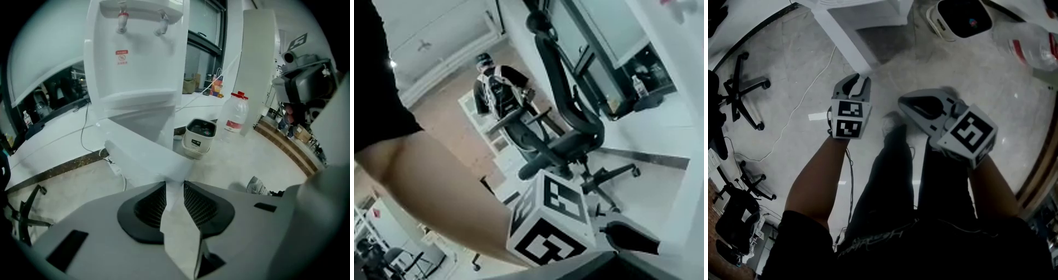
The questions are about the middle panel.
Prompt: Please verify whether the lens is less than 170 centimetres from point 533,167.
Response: Yes.

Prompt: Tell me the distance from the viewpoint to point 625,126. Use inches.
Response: ~49.5 inches.

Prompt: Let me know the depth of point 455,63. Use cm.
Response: ~341.7 centimetres.

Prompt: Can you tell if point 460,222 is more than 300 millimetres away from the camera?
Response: No.

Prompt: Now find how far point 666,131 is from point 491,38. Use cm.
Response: ~337.1 centimetres.

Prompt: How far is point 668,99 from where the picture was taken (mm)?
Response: ~875 millimetres.

